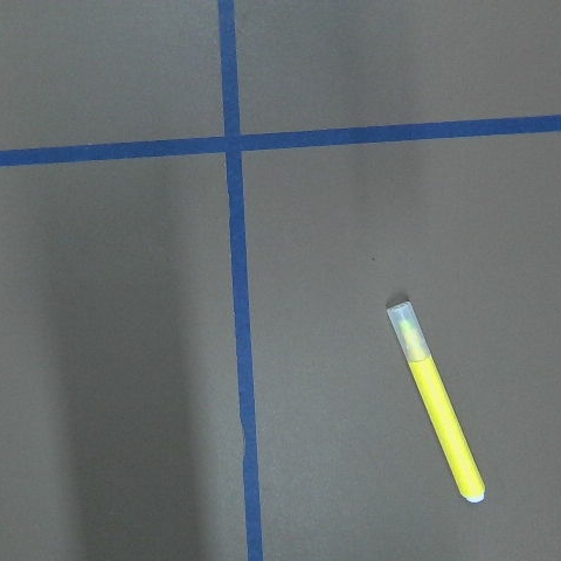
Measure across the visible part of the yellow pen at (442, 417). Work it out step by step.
Actual span ~ 13.9 cm
Endpoints: (398, 306), (477, 502)
Apparent span = sqrt((477 - 398)**2 + (502 - 306)**2) = 211 px
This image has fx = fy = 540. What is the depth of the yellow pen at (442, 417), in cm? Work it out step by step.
Depth = focal length * actual span / apparent span = 540 * 13.9 / 211 = 35.6 cm
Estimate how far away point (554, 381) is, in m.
0.351
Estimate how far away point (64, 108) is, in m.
0.348
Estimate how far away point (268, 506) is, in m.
0.360
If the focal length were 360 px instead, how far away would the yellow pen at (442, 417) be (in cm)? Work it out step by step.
Depth = focal length * actual span / apparent span = 360 * 13.9 / 211 = 23.7 cm
